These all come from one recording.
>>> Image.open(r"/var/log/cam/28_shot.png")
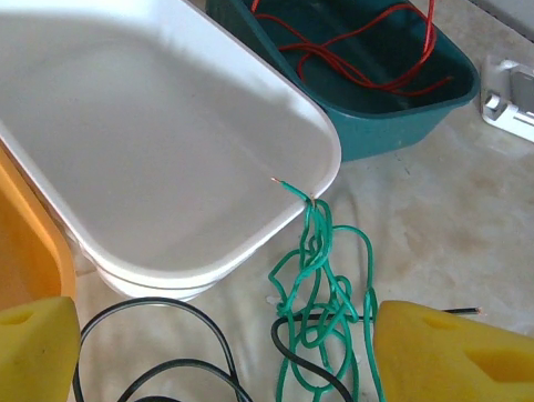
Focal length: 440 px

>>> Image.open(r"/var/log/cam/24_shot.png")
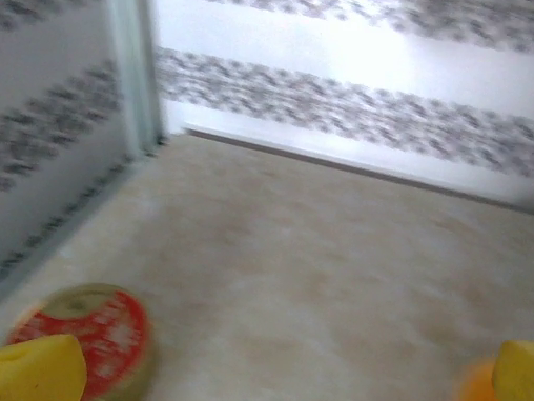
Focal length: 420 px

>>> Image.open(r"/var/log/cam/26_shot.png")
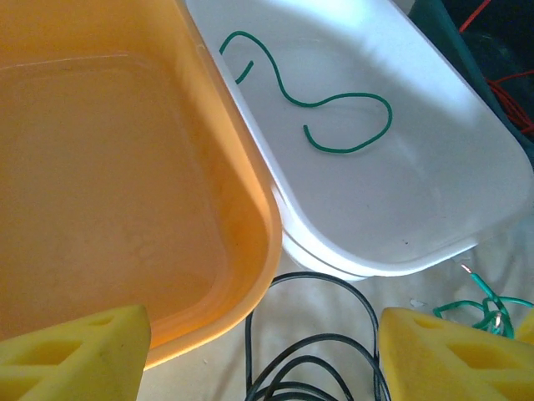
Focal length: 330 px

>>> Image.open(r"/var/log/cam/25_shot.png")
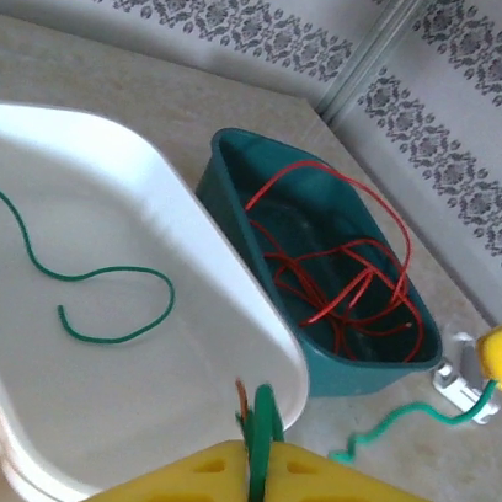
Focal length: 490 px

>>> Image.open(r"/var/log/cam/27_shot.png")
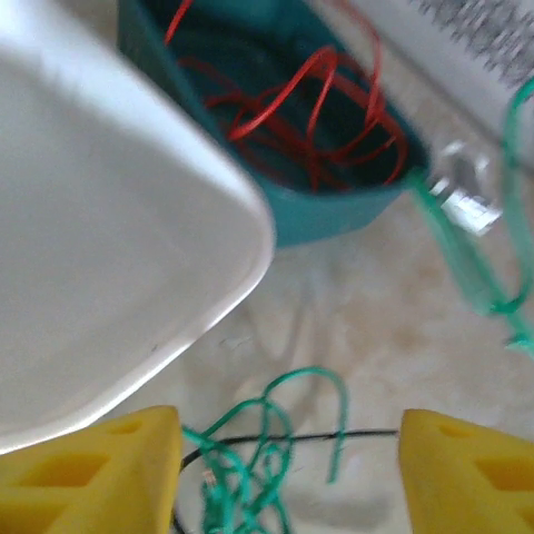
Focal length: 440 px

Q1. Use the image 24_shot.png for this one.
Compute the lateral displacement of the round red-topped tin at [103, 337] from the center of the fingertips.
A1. Left by 4.9 in.

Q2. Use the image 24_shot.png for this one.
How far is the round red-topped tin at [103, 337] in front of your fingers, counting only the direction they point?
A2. About 5.6 in.

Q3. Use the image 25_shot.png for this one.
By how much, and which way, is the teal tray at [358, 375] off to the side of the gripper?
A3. Right by 2.6 in.

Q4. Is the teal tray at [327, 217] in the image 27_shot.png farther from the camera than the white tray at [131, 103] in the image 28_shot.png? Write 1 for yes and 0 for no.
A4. 0

